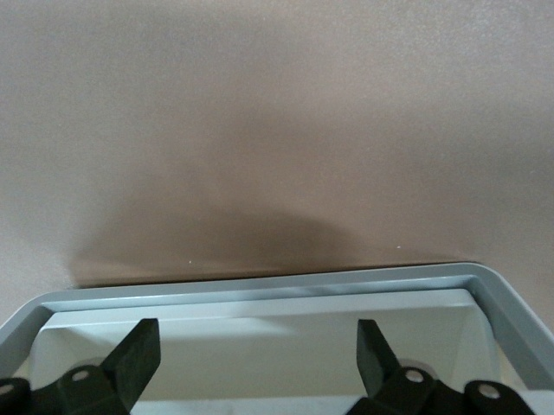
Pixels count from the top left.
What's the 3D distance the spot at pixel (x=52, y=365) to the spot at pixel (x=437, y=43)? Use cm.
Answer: Around 26.2 centimeters, point to point.
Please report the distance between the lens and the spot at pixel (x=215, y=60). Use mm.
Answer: It's about 146 millimeters away.
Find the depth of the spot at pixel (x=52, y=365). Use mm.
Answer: The depth is 196 millimeters.
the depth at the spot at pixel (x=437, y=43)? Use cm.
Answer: Roughly 13.6 centimeters from the viewpoint.
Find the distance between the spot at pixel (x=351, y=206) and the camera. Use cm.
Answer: 17.7 centimeters or so.
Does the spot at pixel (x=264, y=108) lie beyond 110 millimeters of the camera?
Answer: Yep.
